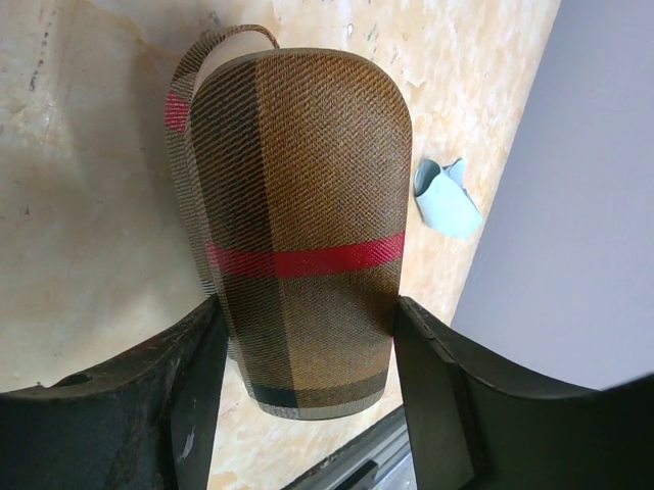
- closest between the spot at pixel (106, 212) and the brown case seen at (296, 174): The brown case seen at (296, 174).
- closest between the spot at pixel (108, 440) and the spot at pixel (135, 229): The spot at pixel (108, 440).
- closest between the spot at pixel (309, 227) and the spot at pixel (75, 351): The spot at pixel (309, 227).
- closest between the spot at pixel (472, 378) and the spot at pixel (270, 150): The spot at pixel (472, 378).
